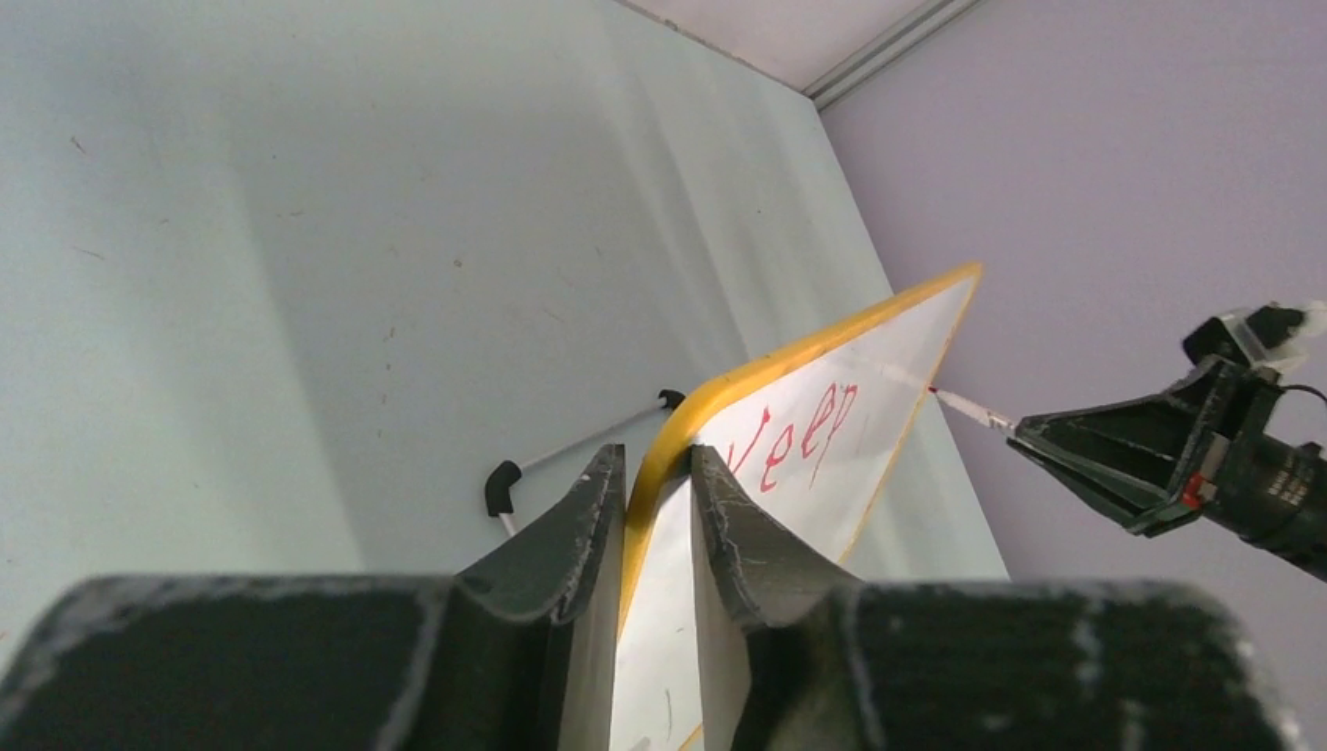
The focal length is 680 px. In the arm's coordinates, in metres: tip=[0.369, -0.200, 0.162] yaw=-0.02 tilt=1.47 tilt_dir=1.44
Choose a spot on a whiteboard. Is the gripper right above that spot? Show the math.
Whiteboard: pixel (803, 415)
Spot straight below the gripper: (661, 462)
Gap right in the image ≈ 0.071 m
Gap up in the image ≈ 0.041 m
Image right, in the arm's axes = (cos(yaw), sin(yaw)) = (cos(-0.02), sin(-0.02)) = (1.000, -0.020)
Image up, in the arm's axes = (-sin(yaw), cos(yaw)) = (0.020, 1.000)
Move = gap right × image right + gap up × image up = 0.071 × (1.000, -0.020) + 0.041 × (0.020, 1.000) = (0.072, 0.040) m
Goal = tip + move = (0.369, -0.200) + (0.072, 0.040) = (0.441, -0.160) m
Length of the move = √(0.072² + 0.040²) = 0.082 m
Lined up (within 0.02 m)? 0.082 ≥ 0.02, so no
